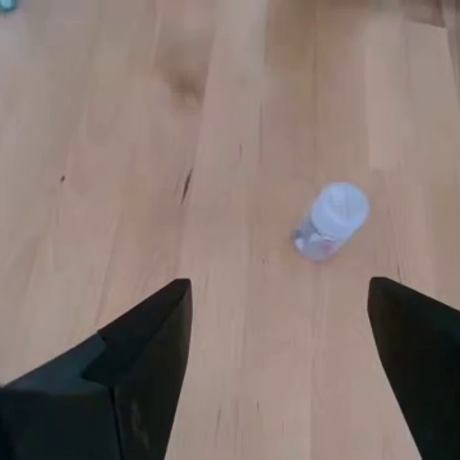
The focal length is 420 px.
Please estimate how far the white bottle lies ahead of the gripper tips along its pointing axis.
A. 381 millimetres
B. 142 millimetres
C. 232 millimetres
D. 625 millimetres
B
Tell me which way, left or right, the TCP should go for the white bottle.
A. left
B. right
B
